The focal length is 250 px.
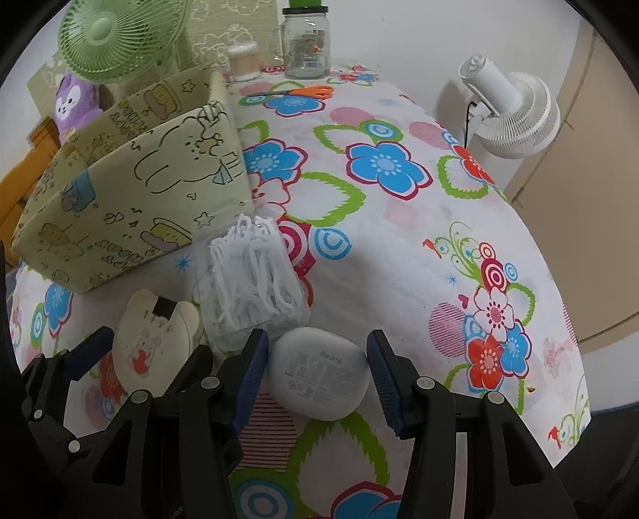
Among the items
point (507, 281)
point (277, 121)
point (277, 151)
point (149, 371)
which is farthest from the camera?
point (277, 121)

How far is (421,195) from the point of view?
190mm

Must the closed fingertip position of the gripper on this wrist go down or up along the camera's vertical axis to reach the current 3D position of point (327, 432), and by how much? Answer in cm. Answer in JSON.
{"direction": "down", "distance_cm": 5.2}

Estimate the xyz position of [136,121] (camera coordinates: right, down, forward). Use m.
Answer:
(-0.187, -0.157, 0.165)

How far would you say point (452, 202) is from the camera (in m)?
0.187

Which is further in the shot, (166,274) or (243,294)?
(166,274)

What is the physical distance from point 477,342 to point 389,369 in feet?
0.306

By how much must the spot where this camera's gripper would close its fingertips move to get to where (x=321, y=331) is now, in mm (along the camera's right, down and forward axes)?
(1, -8, -10)

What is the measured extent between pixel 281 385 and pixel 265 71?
20.53 inches

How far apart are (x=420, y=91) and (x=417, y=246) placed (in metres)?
0.619

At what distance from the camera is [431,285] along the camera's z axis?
153mm

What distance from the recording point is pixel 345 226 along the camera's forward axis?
0.175 meters

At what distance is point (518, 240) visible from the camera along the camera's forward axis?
17.1cm

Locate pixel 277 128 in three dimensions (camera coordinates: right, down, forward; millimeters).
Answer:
(-45, -162, 239)

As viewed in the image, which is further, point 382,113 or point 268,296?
point 382,113

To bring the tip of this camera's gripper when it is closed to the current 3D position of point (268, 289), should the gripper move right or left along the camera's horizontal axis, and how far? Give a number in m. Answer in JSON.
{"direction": "left", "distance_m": 0.029}

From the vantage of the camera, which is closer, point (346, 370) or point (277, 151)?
point (346, 370)

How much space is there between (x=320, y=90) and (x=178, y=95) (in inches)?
8.32

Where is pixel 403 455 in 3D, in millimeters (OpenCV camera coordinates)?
(49, 105, 107)

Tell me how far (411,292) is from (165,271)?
17.8 cm

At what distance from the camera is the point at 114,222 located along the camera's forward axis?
11.2 centimetres

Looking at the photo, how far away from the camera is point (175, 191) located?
120mm

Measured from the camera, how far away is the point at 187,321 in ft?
0.451

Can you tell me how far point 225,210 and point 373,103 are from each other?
0.857ft

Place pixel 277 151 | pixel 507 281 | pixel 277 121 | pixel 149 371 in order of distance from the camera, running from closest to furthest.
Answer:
pixel 149 371, pixel 507 281, pixel 277 151, pixel 277 121

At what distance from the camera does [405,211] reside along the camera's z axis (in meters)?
0.181

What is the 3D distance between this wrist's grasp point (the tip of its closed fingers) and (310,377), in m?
0.025
